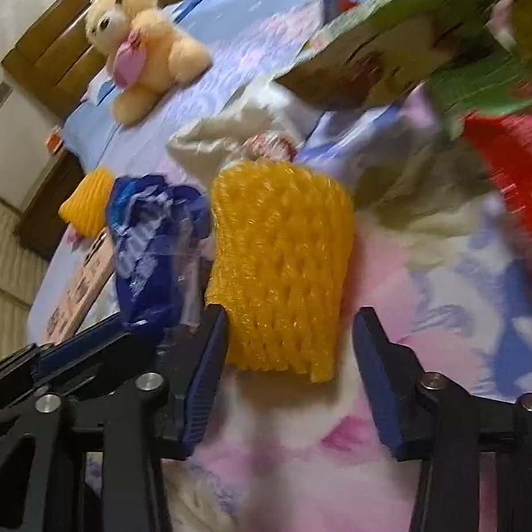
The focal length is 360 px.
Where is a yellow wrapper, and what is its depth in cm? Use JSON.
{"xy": [281, 218], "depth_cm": 12.0}
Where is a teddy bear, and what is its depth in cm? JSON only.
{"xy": [150, 54], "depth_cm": 42.9}
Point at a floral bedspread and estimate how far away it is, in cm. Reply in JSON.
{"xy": [291, 483], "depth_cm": 11.2}
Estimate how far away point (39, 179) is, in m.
1.562
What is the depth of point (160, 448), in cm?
6.2
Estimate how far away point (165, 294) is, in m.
0.131
